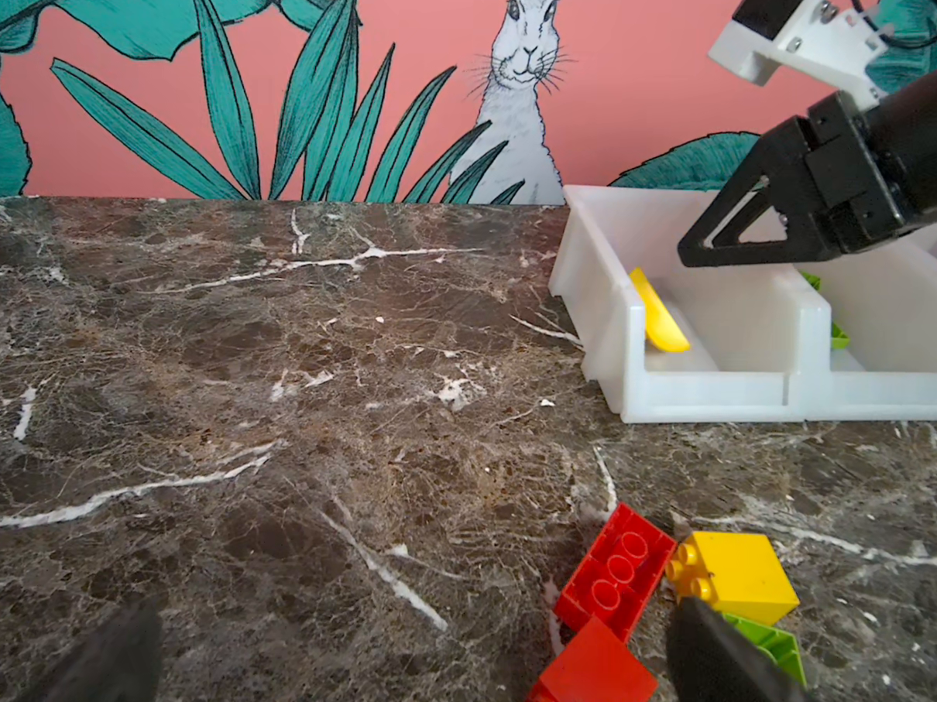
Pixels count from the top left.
Q: In the direction the gripper is pointing, would moving 20 cm take the fingertips beyond the yellow square brick at (725, 568)? Return a boolean.
A: true
Q: Compared with the yellow square brick at (725, 568), is the gripper farther left? Return a boolean.
A: true
